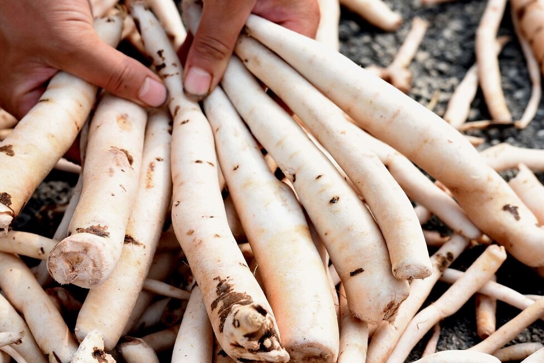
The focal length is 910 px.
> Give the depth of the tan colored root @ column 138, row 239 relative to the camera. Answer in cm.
52.2
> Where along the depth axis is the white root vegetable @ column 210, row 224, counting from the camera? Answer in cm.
50.6
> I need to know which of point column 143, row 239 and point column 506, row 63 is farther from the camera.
point column 506, row 63
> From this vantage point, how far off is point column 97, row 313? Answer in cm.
49.6
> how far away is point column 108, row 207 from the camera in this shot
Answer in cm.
50.0
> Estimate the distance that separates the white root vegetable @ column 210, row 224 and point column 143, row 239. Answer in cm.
4.4
